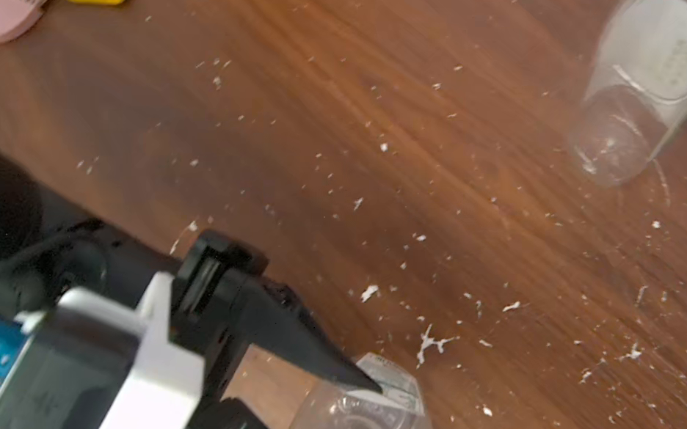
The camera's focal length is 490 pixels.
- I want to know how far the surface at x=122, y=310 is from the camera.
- It's roughly 0.168 metres from the lens.
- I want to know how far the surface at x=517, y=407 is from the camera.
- It's roughly 0.325 metres from the lens.
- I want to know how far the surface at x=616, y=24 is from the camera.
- It's roughly 0.257 metres from the lens.
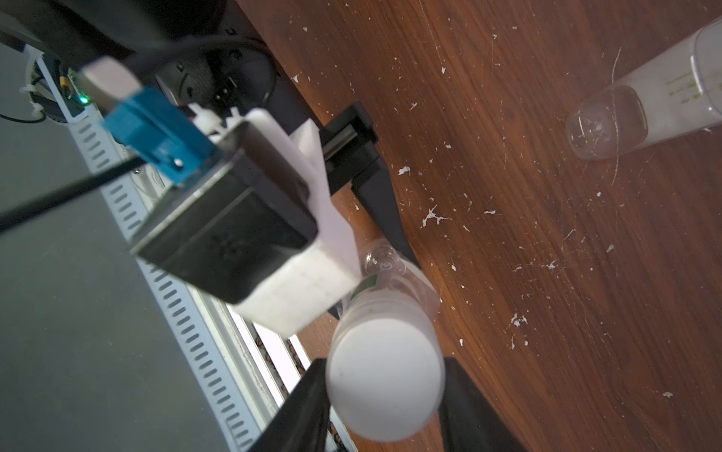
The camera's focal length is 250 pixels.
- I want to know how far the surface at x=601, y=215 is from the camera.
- It's roughly 0.295 metres from the lens.
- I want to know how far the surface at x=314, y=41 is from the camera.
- It's roughly 0.295 metres from the lens.
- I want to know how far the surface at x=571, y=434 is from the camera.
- It's roughly 0.292 metres from the lens.
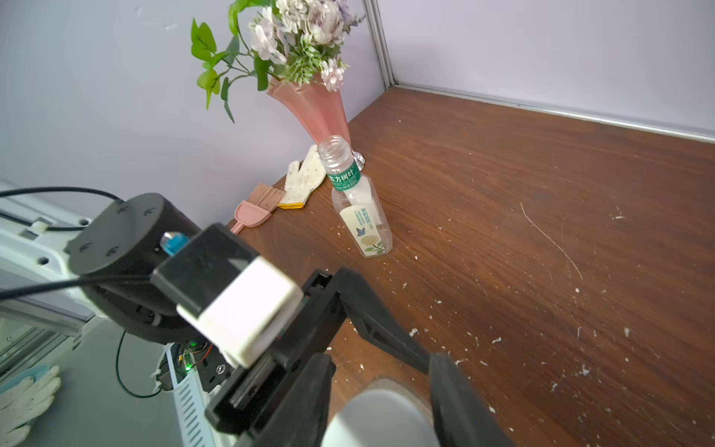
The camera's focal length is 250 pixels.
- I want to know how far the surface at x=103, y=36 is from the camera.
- It's roughly 0.418 metres from the lens.
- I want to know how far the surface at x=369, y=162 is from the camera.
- It's roughly 0.624 metres from the lens.
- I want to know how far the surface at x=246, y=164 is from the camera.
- It's roughly 0.641 metres from the lens.
